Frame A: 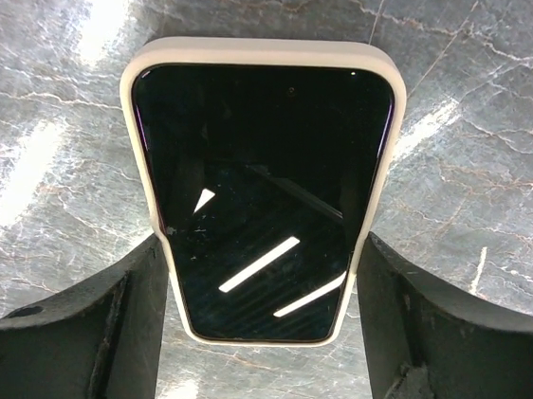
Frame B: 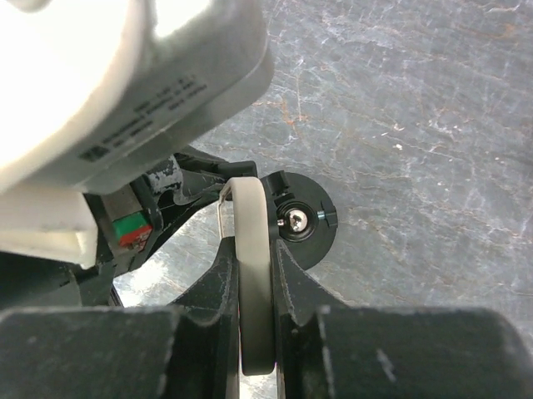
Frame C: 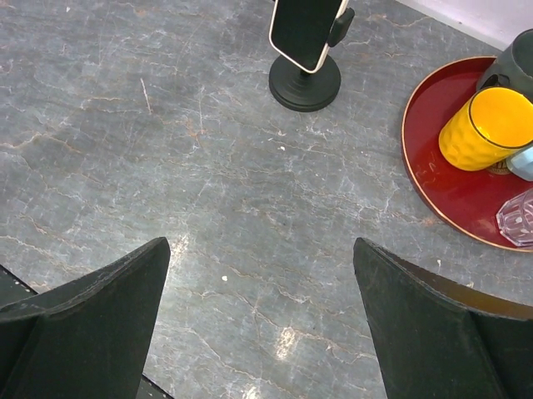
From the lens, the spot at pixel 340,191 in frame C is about 46 cm away.
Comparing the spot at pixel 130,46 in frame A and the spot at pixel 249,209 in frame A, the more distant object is the spot at pixel 249,209 in frame A.
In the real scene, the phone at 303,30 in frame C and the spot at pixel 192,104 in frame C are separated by 22 cm, point to point.
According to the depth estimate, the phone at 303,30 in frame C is 36 cm from the camera.
